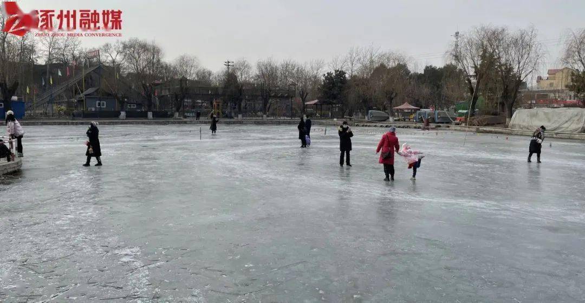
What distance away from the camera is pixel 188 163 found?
1462 cm

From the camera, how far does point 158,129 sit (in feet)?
122

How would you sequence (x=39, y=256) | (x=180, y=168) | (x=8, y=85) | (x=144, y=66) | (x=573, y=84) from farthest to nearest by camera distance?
(x=144, y=66) → (x=8, y=85) → (x=573, y=84) → (x=180, y=168) → (x=39, y=256)

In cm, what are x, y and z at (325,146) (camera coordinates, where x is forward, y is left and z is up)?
(2177, -164, 24)

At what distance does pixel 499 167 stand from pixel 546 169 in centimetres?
136

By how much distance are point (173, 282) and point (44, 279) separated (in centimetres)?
138

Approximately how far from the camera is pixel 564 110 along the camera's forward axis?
108 ft

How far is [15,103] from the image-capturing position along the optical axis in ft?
154

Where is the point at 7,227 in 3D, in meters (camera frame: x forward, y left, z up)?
(6.71, 4.33, -1.16)

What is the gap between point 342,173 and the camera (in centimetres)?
1283

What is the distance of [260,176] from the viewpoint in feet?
39.6

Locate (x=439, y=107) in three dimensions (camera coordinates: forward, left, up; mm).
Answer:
(78938, -26223, 7852)

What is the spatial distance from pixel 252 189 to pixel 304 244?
4224 millimetres

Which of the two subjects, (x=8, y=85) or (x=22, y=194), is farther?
(x=8, y=85)

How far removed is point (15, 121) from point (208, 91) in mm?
50399

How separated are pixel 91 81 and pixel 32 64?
10619 mm

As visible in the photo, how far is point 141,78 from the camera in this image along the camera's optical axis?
58625 mm

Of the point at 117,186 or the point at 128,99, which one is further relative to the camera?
the point at 128,99

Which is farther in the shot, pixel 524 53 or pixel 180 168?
pixel 524 53

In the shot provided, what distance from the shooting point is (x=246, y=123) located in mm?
50344

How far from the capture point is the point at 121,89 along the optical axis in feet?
208

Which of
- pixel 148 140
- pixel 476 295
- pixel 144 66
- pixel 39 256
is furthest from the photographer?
pixel 144 66

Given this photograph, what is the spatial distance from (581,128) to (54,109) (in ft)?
229
